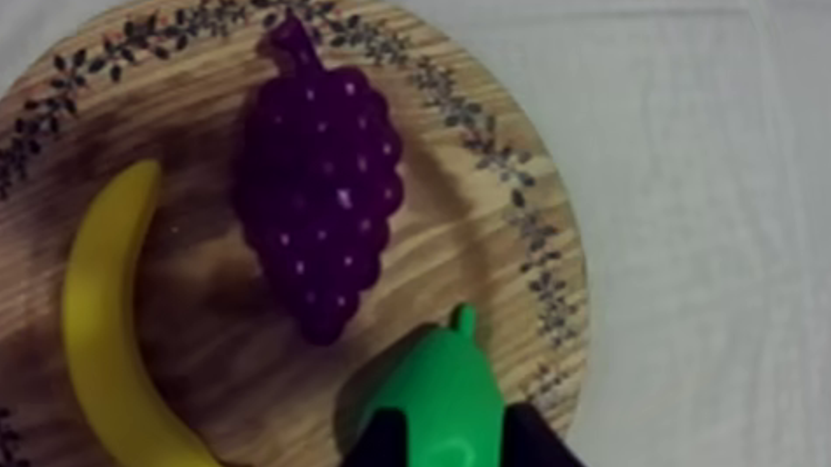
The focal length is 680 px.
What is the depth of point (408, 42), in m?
0.317
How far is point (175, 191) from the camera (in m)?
0.302
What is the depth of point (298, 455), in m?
0.316
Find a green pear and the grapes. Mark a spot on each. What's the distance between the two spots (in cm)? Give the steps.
Green pear: pixel (441, 422), depth ~ 27.2 cm
Grapes: pixel (317, 189), depth ~ 26.7 cm
Offset across the image ~ 10.7 cm
Depth offset = 27.2 - 26.7 = 0.5 cm
Distance = sqrt(offset across the image**2 + depth offset**2) = sqrt(10.7**2 + 0.5**2) = 10.7 cm
